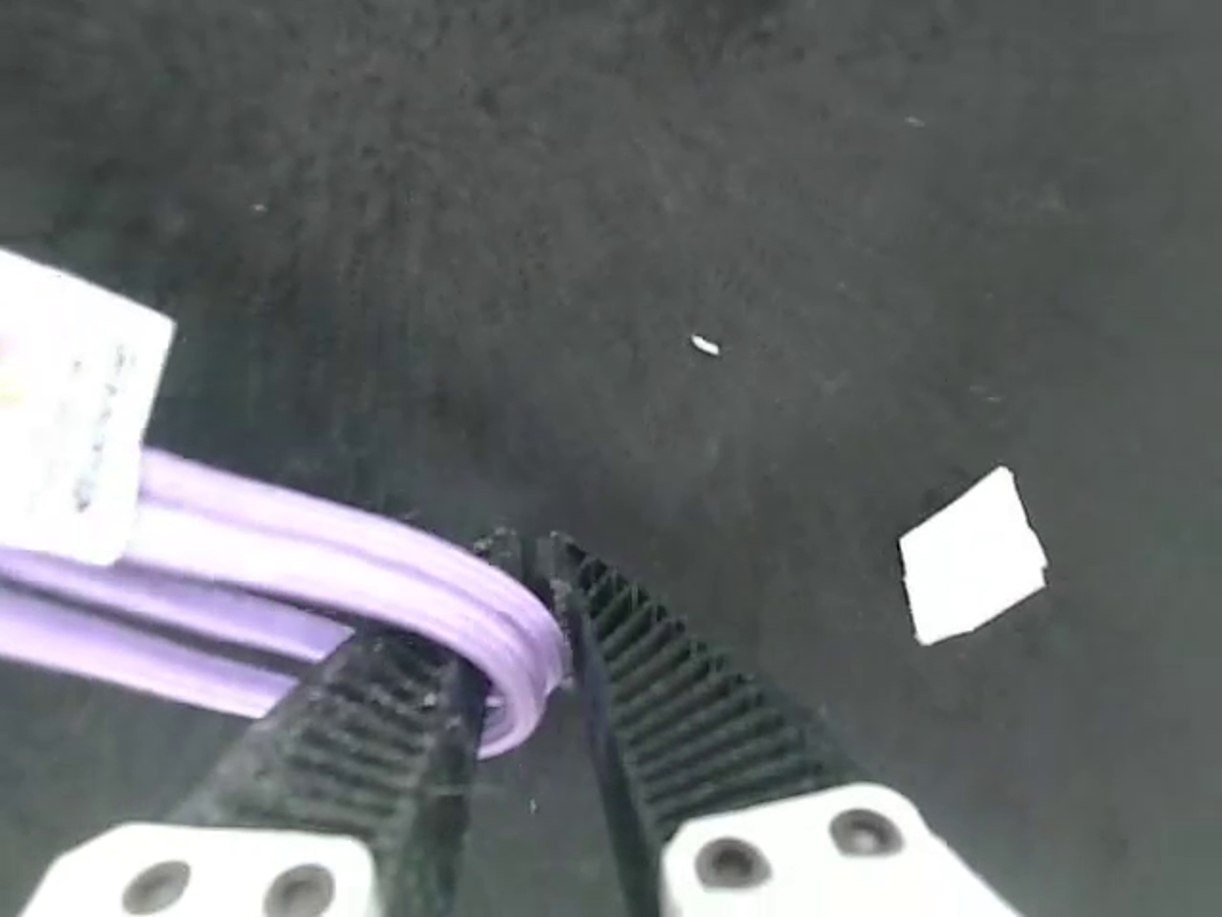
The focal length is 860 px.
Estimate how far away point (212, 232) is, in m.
0.11
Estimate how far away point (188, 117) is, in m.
0.10
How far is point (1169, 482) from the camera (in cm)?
14.8
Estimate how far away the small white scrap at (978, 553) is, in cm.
14.6
